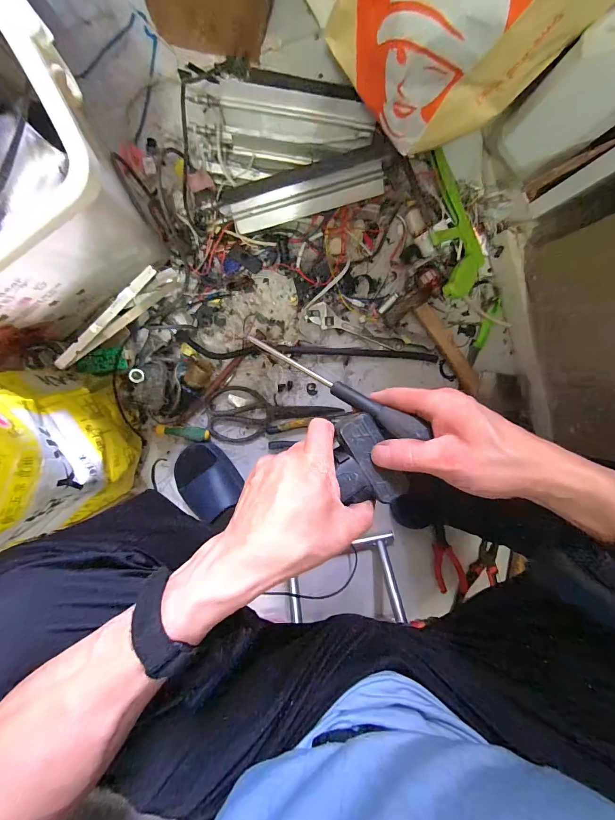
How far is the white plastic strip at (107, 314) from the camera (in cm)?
53.5
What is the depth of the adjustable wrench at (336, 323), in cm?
64.3
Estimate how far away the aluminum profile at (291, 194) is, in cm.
57.0
